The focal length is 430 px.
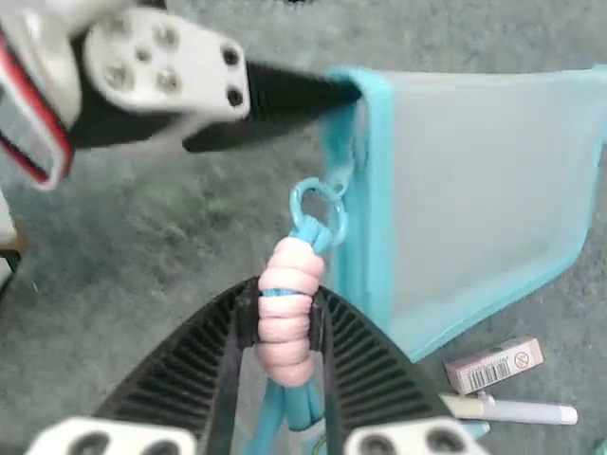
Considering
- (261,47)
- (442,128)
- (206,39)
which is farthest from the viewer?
(261,47)

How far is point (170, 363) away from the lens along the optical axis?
0.091 meters

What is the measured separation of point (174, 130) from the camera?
4.74 inches

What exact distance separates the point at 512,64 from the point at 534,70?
0.060ft

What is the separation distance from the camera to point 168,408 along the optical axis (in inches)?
3.16

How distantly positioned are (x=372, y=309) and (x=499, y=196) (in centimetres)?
10.1

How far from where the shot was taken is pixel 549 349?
0.289 metres

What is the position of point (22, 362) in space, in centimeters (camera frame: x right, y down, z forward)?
(-15.1, 7.0, 22.3)

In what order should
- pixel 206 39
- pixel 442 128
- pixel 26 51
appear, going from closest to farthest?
pixel 26 51
pixel 206 39
pixel 442 128

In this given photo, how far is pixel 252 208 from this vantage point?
0.842 ft

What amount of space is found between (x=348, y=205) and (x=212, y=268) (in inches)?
4.31

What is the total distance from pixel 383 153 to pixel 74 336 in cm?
18.8

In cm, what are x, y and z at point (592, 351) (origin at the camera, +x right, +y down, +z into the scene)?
(19.3, 8.5, 29.6)

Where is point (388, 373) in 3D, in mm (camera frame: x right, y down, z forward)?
(16, 32, 93)

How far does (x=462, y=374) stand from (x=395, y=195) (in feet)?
0.495

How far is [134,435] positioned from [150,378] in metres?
0.017

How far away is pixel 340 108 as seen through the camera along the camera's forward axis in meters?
0.167

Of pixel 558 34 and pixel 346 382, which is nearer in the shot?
pixel 346 382

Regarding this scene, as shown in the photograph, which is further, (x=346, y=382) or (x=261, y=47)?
(x=261, y=47)

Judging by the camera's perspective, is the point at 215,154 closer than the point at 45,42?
No

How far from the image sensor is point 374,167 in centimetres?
16.1

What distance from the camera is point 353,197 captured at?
6.70 inches

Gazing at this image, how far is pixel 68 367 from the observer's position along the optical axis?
22.7cm
